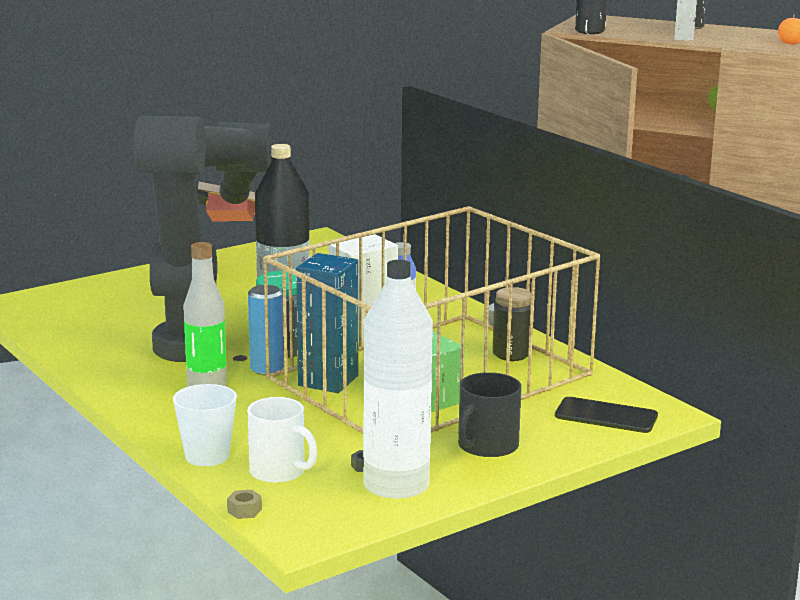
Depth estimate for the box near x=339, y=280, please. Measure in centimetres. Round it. 217 cm.
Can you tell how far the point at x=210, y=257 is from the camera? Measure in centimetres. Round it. 216 cm.
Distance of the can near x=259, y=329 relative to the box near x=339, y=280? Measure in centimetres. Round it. 17 cm.
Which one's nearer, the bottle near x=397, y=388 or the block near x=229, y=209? The bottle.
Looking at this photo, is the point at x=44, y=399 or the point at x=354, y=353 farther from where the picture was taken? The point at x=44, y=399.
